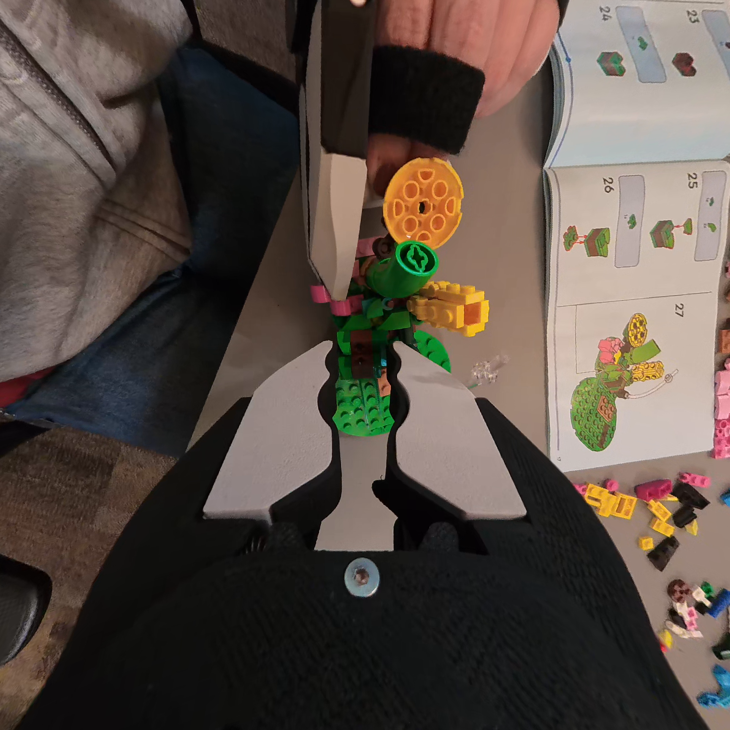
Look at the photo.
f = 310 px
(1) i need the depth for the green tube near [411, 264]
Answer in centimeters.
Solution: 10.6 cm
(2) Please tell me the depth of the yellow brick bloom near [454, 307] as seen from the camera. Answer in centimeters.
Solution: 10.6 cm
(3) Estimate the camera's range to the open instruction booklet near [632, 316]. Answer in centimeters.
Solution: 20.3 cm
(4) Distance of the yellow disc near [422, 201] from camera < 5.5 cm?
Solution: no
